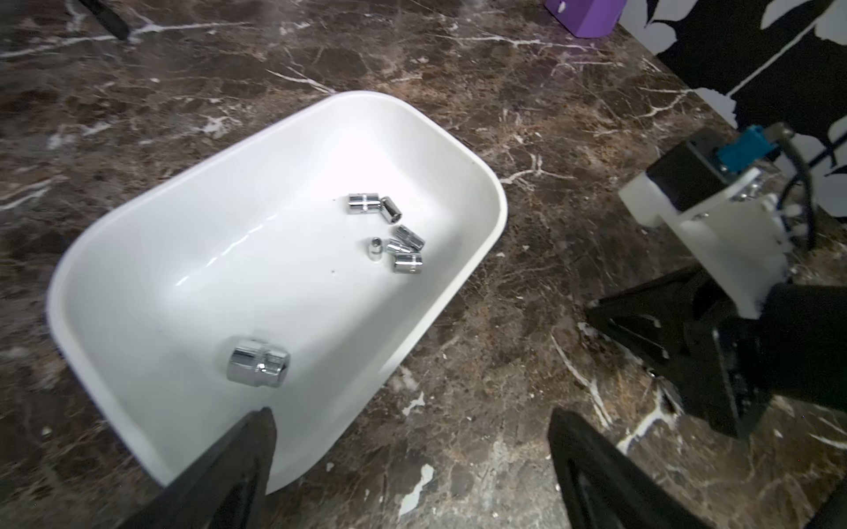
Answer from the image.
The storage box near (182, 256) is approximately 164 mm in width.
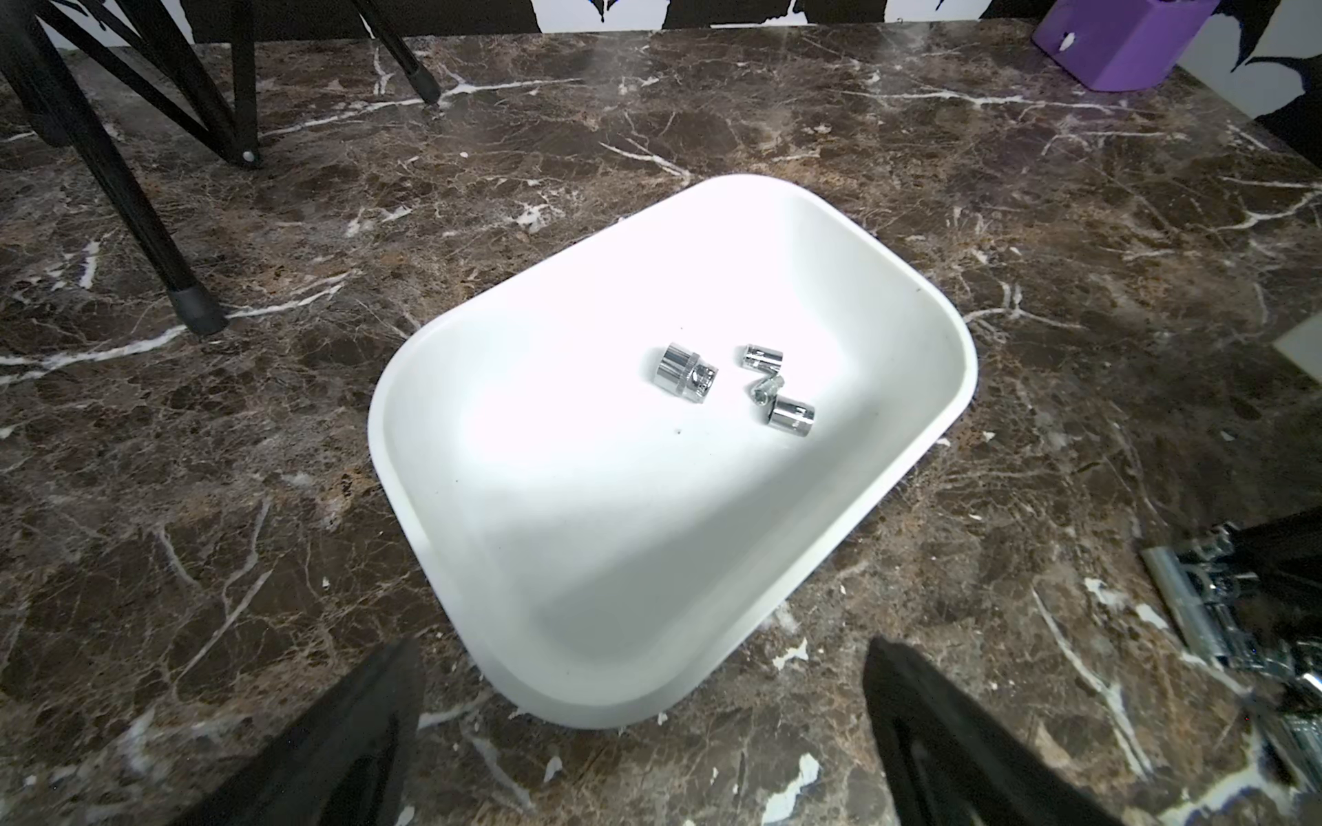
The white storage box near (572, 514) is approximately 164 mm in width.
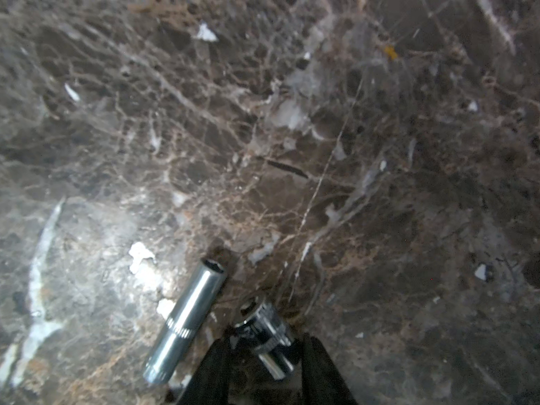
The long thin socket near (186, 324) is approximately 13 mm in width.
